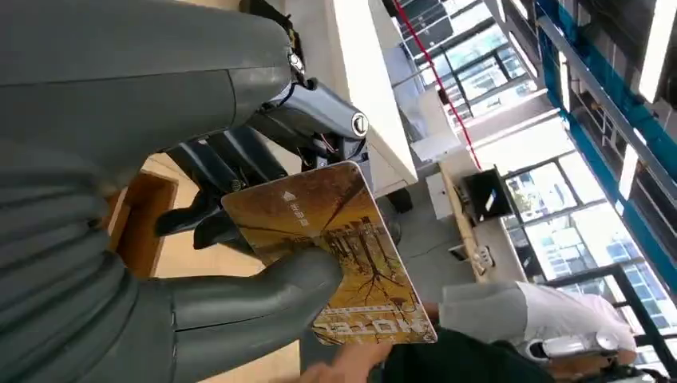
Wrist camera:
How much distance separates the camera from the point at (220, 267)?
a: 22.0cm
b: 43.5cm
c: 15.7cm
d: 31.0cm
b: 43.5cm
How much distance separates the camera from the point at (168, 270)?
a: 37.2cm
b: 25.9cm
a: 37.2cm
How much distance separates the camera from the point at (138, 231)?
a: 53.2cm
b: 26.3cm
b: 26.3cm
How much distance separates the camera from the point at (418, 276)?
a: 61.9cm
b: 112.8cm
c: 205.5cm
c: 205.5cm
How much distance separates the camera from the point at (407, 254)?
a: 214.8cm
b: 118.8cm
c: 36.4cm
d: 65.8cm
a: 214.8cm
